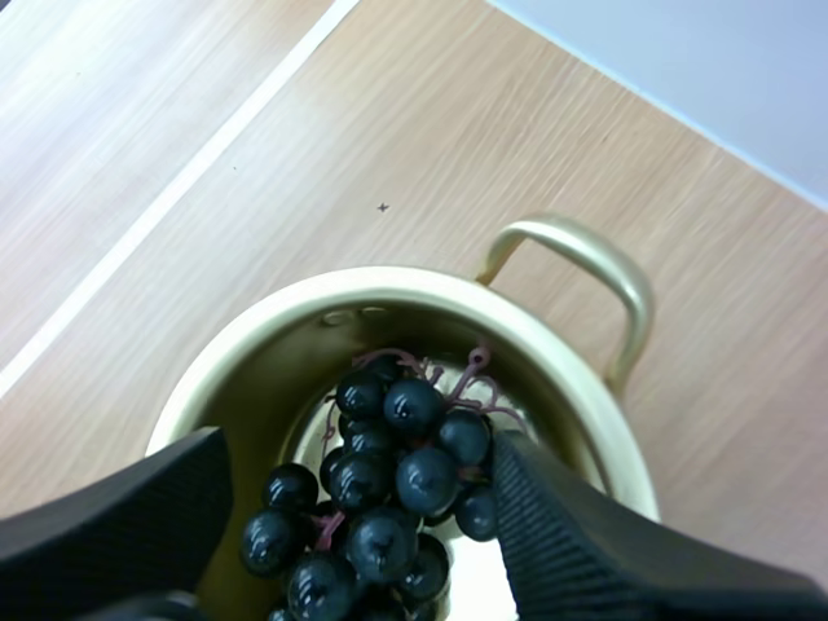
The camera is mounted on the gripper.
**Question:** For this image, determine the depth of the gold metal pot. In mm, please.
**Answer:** 190

